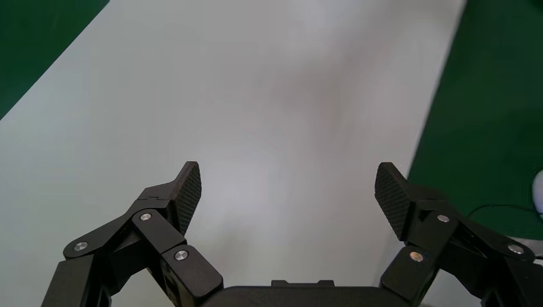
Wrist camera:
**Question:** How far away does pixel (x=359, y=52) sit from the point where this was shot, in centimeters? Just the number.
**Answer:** 53.2

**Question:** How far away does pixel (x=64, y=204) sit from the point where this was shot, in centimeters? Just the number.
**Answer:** 34.3

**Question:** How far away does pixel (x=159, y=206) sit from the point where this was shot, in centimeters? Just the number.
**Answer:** 11.5

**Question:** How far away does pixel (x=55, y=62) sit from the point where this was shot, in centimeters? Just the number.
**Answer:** 35.7

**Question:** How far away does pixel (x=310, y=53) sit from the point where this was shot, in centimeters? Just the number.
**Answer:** 49.4

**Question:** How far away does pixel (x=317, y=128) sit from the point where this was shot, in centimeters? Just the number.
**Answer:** 47.5

